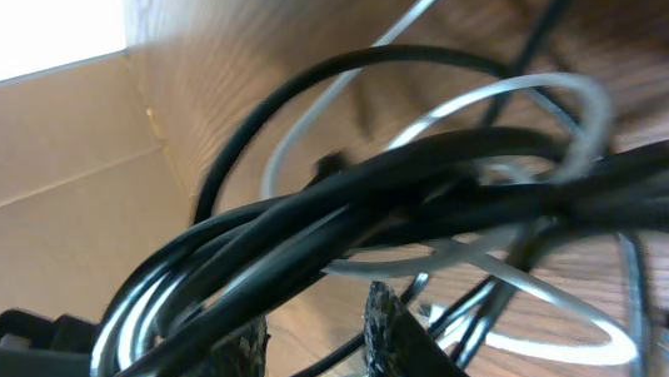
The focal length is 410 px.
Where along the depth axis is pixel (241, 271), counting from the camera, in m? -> ~0.071 metres.
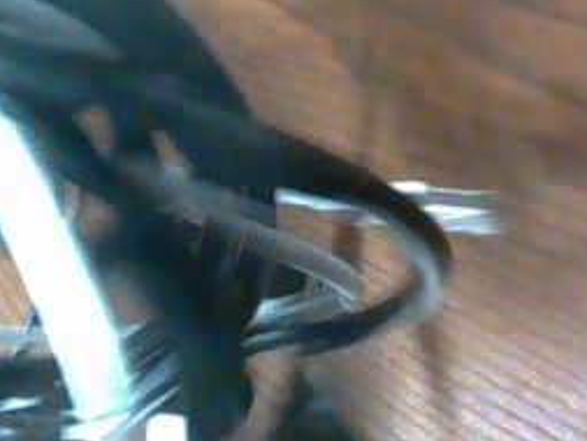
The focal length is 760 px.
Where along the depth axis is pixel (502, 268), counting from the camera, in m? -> ~0.190 metres.
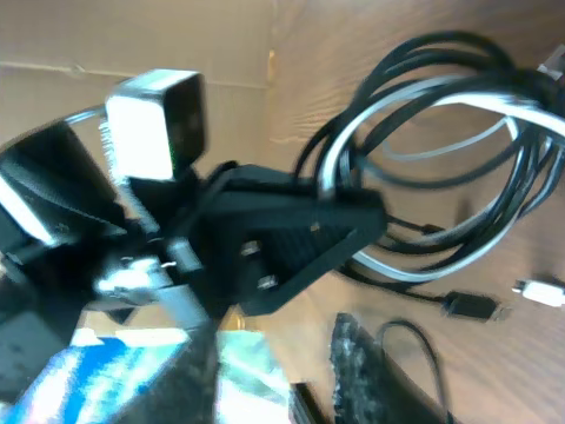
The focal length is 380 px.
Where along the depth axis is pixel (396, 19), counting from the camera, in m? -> ~0.370 metres.
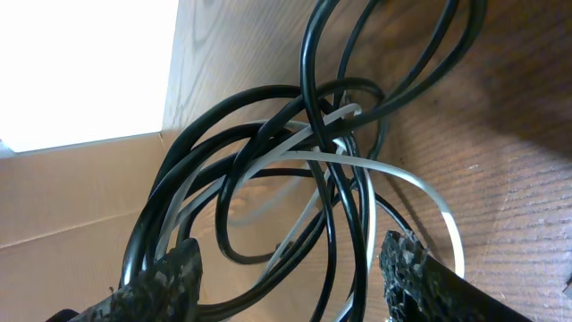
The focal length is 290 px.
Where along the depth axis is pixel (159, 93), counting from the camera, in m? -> ~0.682 metres.
